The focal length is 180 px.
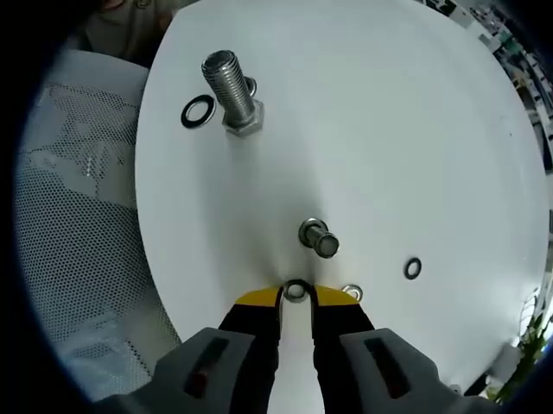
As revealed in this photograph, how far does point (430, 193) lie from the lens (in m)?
0.124

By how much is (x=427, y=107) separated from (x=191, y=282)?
0.283 metres

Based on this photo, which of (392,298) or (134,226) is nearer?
(392,298)

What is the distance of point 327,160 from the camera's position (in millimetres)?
128

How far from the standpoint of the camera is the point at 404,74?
13.1cm

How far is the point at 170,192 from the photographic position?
0.436 ft

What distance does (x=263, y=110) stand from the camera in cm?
12.9

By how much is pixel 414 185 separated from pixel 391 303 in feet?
0.331

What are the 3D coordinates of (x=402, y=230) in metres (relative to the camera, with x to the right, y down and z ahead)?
(0.090, 0.018, 0.124)

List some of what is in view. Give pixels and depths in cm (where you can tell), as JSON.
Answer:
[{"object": "washer", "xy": [295, 291], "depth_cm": 12.3}, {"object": "stud", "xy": [318, 239]}]

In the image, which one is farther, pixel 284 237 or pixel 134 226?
pixel 134 226

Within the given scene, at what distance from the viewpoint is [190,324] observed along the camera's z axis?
0.126m

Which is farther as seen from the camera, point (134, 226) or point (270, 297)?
point (134, 226)

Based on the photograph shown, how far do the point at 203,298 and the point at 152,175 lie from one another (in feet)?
0.394

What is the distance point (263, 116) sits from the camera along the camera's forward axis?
13.1 centimetres

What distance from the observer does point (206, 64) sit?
0.065 metres

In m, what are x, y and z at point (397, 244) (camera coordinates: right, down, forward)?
(0.086, 0.028, 0.123)

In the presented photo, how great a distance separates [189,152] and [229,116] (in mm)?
50
